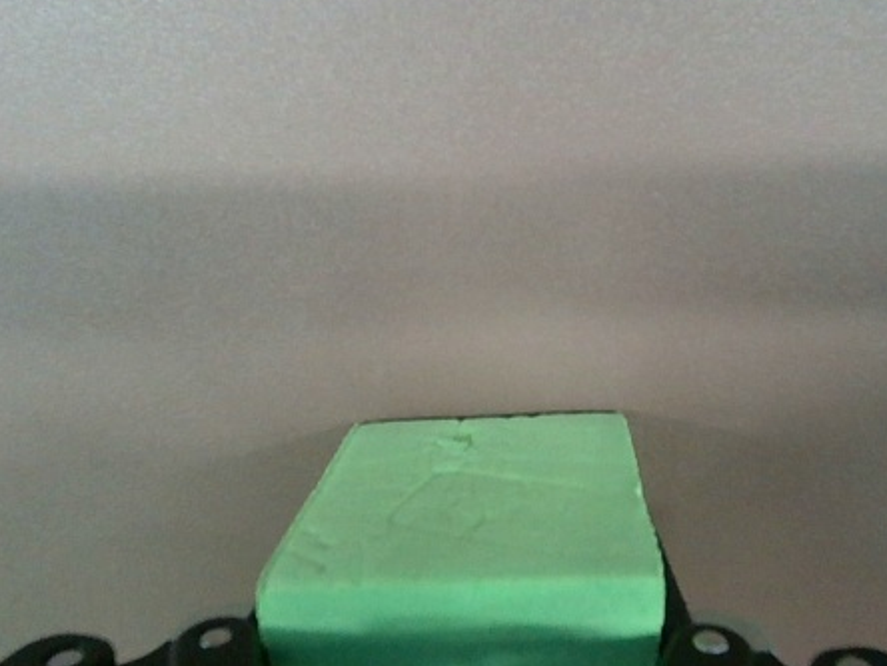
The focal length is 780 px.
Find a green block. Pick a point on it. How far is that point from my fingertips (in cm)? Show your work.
Where the fingertips would meet: pixel (485, 591), depth ~ 16.4 cm
Green block: pixel (462, 589), depth ~ 10.8 cm
Ahead = object depth - fingertip depth = 10.8 - 16.4 = -5.6 cm
Right of the fingertips ~ 0.0 cm
Down from the fingertips ~ -2.2 cm
Straight-line distance = sqrt(ahead**2 + right**2 + down**2) = sqrt((-5.6)**2 + 0.0**2 + (-2.2)**2) = 6.0 cm
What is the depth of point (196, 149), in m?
0.150
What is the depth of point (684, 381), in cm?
16.4
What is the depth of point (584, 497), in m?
0.130
